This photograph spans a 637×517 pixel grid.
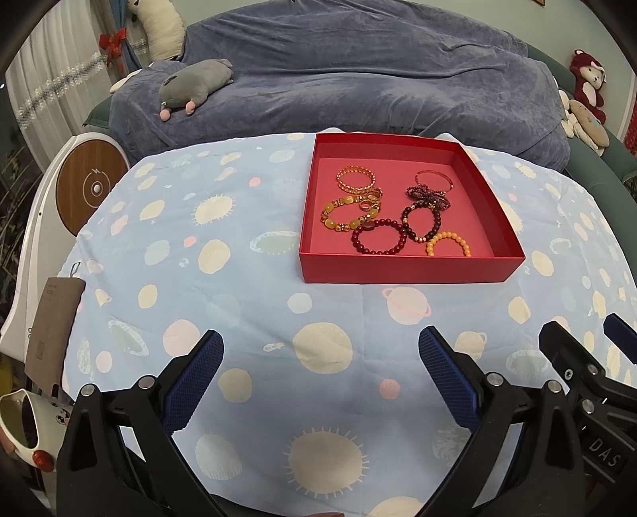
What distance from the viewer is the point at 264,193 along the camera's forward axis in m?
0.34

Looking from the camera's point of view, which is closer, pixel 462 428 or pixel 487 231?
pixel 462 428

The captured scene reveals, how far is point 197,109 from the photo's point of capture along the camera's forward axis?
0.79m

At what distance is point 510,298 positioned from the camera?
0.721ft

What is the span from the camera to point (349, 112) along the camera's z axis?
75.4 centimetres

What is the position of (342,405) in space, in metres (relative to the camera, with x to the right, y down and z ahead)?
(0.019, 0.124, 0.180)

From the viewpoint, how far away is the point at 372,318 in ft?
0.73

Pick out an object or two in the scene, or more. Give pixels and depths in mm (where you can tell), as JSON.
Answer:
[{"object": "shallow red box", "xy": [406, 269], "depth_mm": 218}, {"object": "round wooden disc", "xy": [94, 187]}, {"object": "grey plush toy", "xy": [195, 86], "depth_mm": 744}, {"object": "blue-grey cover", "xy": [358, 76], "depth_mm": 850}]

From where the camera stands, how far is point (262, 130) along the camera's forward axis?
81.2cm

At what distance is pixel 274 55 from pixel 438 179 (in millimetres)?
1171

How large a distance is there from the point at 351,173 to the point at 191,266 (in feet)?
0.86

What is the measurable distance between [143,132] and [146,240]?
2.984ft

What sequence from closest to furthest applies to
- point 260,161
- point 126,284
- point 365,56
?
point 126,284 < point 260,161 < point 365,56

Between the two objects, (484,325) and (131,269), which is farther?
(131,269)

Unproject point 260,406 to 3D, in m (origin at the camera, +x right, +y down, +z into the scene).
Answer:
(-0.051, 0.128, 0.181)

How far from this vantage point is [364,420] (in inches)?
6.70

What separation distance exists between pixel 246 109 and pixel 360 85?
0.45 m

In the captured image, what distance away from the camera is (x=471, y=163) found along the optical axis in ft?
0.97
